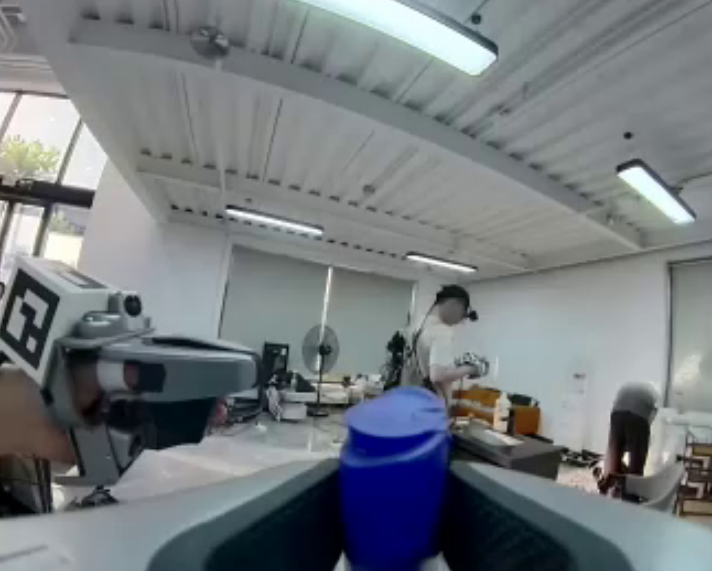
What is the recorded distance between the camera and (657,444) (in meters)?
2.389

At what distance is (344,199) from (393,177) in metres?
0.919

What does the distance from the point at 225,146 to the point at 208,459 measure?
3020mm

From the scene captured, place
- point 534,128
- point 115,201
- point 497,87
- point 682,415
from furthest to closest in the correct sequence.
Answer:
1. point 115,201
2. point 682,415
3. point 534,128
4. point 497,87

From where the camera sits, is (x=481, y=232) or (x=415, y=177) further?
(x=481, y=232)

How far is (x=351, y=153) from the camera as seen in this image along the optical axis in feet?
9.802

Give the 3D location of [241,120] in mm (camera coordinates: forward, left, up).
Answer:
(2678, 994, 1410)

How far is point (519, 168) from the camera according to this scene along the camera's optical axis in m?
2.507

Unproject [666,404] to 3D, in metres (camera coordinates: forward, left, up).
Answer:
(2.763, -3.575, -1.357)

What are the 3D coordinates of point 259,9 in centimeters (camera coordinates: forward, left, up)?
(154.6, 56.4, 151.4)

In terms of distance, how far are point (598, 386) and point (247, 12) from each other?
518.7 cm

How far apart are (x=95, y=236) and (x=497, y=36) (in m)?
6.228

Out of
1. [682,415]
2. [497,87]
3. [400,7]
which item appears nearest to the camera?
[400,7]

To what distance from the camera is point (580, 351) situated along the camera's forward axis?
13.101 ft

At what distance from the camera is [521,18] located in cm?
131.3

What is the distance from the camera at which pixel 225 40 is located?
1.442m

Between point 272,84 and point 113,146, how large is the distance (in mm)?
2220

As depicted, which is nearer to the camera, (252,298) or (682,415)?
(682,415)

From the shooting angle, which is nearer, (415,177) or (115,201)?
(415,177)

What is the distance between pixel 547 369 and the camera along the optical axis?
14.571 ft

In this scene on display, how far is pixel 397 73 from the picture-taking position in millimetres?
1906

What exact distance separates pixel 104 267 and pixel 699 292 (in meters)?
8.439

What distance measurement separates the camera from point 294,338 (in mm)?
5421
